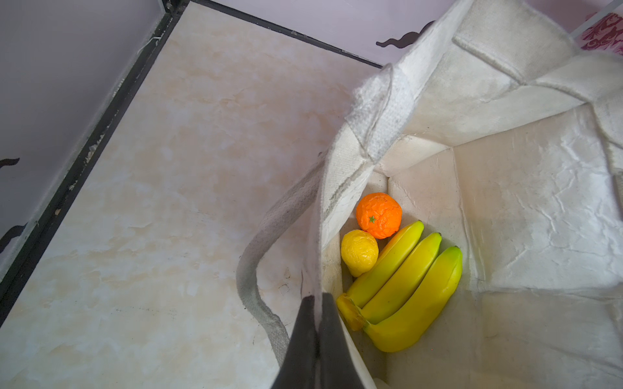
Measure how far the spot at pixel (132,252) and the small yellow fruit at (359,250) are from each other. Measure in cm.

29.6

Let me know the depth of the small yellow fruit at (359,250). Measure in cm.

30.0

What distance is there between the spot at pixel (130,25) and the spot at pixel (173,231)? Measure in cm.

38.0

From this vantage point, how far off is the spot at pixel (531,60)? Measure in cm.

13.4

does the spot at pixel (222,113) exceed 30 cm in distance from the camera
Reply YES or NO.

YES

